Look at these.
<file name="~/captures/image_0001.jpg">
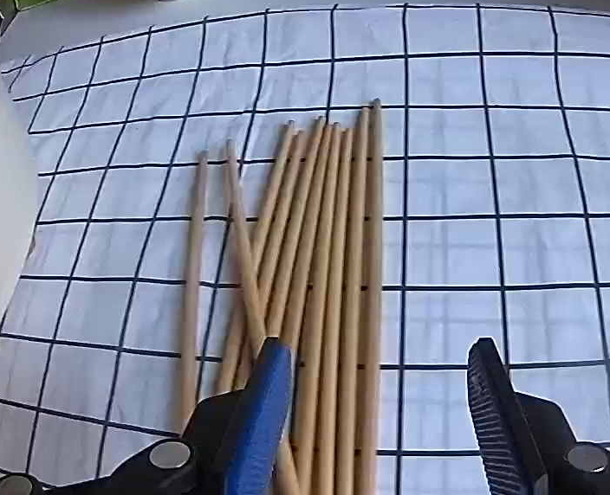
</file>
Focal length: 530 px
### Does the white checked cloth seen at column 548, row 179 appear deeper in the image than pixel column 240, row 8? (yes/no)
no

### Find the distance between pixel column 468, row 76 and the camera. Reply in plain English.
Looks like 0.304 m.

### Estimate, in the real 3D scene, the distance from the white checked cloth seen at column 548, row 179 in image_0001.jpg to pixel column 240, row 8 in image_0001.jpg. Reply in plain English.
About 0.277 m.

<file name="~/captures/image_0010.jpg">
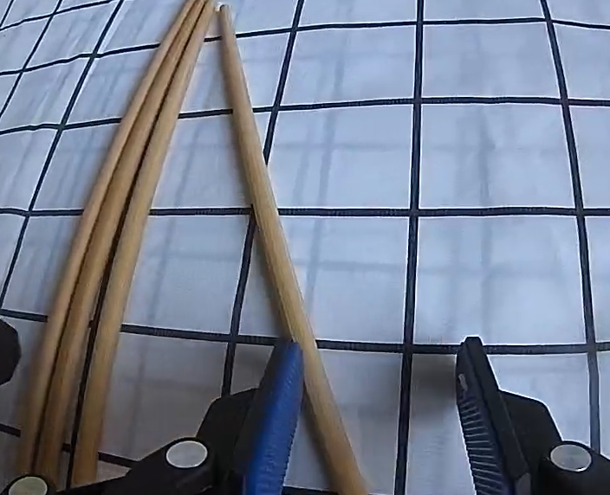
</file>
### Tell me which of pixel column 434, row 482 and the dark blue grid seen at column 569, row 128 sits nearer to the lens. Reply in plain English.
Closer: pixel column 434, row 482

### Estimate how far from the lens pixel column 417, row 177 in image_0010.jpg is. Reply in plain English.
Estimated at 0.150 m.

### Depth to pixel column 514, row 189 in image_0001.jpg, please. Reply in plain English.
Estimated at 0.262 m.

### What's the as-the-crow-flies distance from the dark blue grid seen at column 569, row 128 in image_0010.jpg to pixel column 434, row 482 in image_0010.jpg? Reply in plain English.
It's about 0.109 m.

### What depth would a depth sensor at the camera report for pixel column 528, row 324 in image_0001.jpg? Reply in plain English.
It's 0.226 m away.

